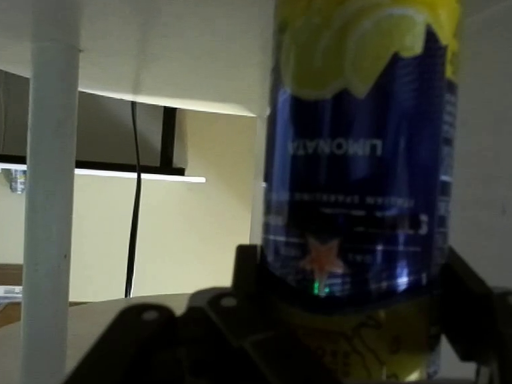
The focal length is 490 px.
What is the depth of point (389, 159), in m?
0.131
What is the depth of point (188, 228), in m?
2.397
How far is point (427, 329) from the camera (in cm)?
13.7
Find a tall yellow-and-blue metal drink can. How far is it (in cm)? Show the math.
Position in the image: (361, 143)
Opposite edges: (264, 170), (452, 181)
Apparent size = √((452 − 264)² + (181 − 170)²) = 188 px
Physical size ≈ 5.4 cm
Distance from the camera = focal length × physical size ÷ apparent size = 490 × 5.4 ÷ 188 = 14.1 cm
